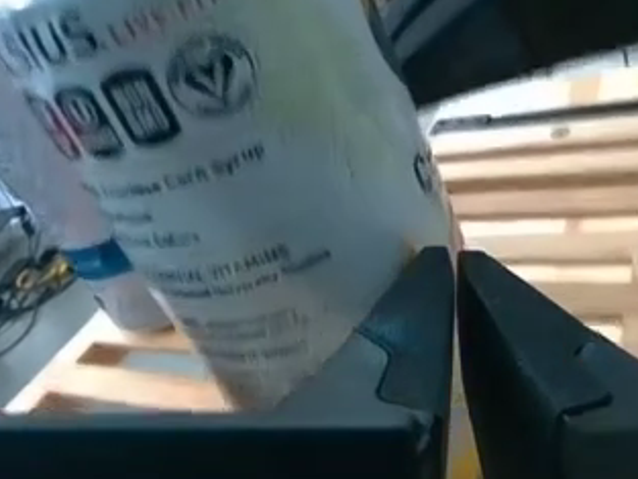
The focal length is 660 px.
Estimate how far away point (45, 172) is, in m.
0.235
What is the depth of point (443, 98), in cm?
14.3
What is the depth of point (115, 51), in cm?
8.2
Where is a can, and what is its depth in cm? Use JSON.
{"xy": [168, 11], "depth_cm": 8.1}
